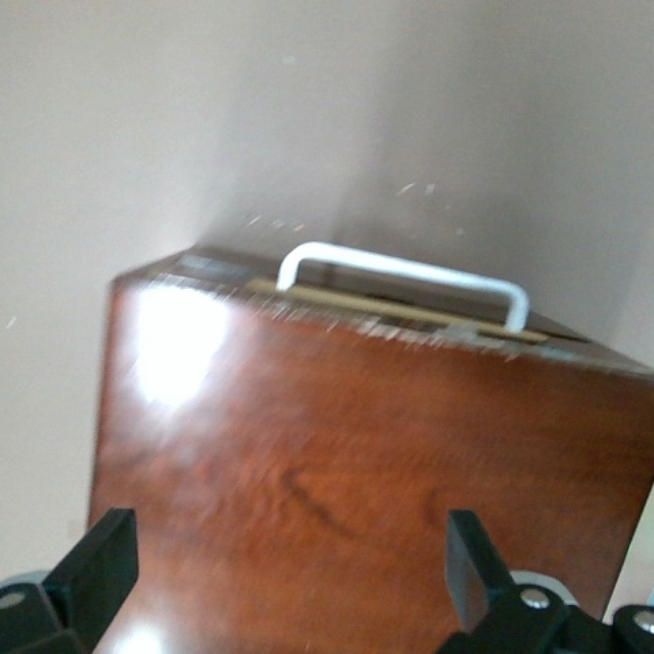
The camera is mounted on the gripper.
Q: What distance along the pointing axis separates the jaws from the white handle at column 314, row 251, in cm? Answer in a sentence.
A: Only counting the approach direction, the white handle at column 314, row 251 is forward of the fingertip plane by 19.2 centimetres.
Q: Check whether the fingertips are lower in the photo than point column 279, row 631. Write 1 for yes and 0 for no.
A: 0.
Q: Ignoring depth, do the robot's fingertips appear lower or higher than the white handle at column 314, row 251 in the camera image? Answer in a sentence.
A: The robot's fingertips are lower in the camera image.
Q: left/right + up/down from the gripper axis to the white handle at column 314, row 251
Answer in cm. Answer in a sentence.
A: Aligning the claw with the white handle at column 314, row 251 in the tool frame takes 0.4 centimetres to the right and 9.9 centimetres up.
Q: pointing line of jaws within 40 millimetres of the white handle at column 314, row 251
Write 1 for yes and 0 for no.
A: 0
